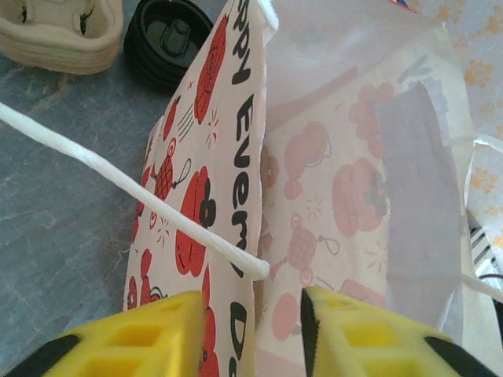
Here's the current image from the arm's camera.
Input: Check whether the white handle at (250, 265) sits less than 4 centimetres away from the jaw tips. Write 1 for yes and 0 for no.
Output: 1
